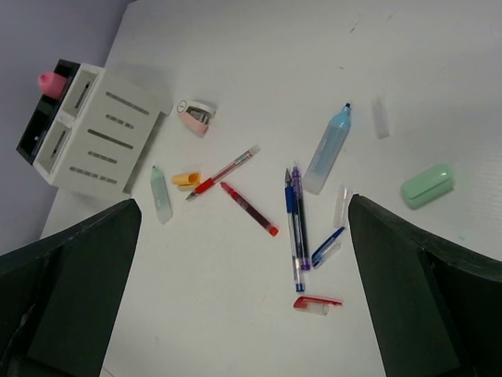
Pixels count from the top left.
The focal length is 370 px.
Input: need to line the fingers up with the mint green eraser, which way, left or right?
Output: It's right for the mint green eraser.
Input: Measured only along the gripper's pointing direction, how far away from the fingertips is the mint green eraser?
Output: Looks like 4.0 inches.
